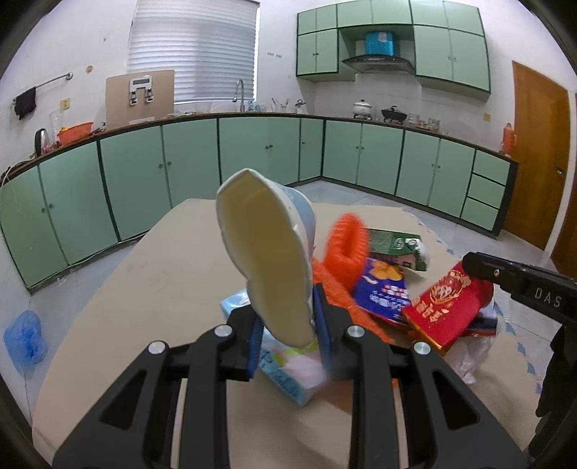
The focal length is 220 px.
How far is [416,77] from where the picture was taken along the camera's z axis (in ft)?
4.984

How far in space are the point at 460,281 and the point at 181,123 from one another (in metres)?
1.590

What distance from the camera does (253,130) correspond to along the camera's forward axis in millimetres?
1658

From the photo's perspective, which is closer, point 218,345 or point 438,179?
point 218,345

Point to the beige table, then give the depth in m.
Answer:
(151, 288), 0.243 m

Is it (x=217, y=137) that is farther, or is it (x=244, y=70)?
(x=244, y=70)

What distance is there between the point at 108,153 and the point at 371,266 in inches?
57.33

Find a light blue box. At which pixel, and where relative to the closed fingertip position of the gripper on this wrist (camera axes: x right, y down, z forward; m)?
(285, 372), offset (-0.004, 0.061, 0.006)

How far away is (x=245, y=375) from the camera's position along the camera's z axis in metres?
0.064

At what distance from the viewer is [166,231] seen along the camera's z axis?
14.90 inches

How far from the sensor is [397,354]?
67mm

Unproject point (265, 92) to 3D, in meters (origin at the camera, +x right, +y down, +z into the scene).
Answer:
(-0.292, -1.665, 2.156)

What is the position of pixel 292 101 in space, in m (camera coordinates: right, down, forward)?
(0.027, -1.737, 2.468)

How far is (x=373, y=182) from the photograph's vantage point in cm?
220.2

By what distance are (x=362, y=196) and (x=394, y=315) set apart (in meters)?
2.106

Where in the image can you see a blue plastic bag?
[23, 339]

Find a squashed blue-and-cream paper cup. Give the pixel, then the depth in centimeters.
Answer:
[267,252], 7.5 centimeters

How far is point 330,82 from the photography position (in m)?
2.511

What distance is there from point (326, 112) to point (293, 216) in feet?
10.664

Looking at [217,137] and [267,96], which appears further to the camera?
[267,96]

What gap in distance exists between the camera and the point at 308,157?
2.326 meters
